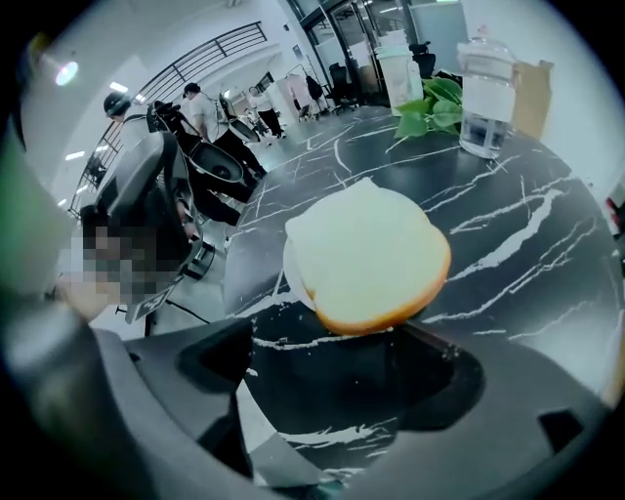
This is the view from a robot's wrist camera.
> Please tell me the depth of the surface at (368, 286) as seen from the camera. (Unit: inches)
The depth is 4.5 in.
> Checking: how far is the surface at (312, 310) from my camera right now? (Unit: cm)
About 13.1 cm from the camera.
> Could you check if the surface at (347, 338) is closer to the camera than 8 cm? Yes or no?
no
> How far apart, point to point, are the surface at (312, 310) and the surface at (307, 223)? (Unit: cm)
About 9.9 cm, straight-line.
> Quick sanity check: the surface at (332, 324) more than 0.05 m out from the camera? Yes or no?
yes
